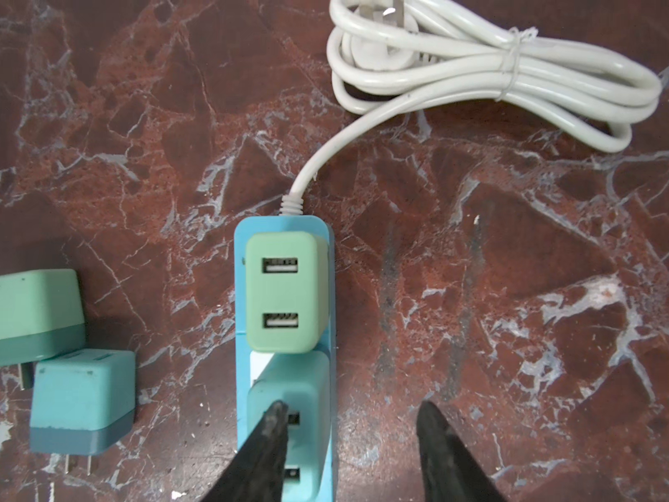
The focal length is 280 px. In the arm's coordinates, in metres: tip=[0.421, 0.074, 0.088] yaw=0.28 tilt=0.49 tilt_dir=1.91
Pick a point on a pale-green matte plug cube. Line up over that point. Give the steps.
Pale-green matte plug cube: pixel (282, 291)
Spot straight below the gripper: (350, 343)
Error right in the image ≈ -0.021 m
Error up in the image ≈ 0.038 m
Image right, in the arm's axes = (cos(yaw), sin(yaw)) = (cos(0.28), sin(0.28)) = (0.961, 0.276)
Image up, in the arm's axes = (-sin(yaw), cos(yaw)) = (-0.276, 0.961)
Move = error right · image right + error up · image up = -0.021 · (0.961, 0.276) + 0.038 · (-0.276, 0.961) = (-0.031, 0.031) m
Target = tip + move = (0.421, 0.074) + (-0.031, 0.031) = (0.390, 0.105) m
Length of the move = √((-0.031)² + 0.031²) = 0.044 m
Lined up before the move (within 0.02 m)? 0.044 ≥ 0.02, so no
